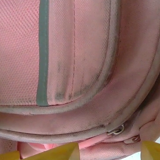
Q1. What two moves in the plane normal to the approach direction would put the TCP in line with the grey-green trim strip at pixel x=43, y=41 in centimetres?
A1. left 4.3 cm, up 4.8 cm

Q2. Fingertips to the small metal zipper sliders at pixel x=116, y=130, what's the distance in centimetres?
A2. approx. 2.4 cm

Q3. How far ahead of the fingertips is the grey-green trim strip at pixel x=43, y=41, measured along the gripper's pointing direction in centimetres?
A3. approx. 4.7 cm

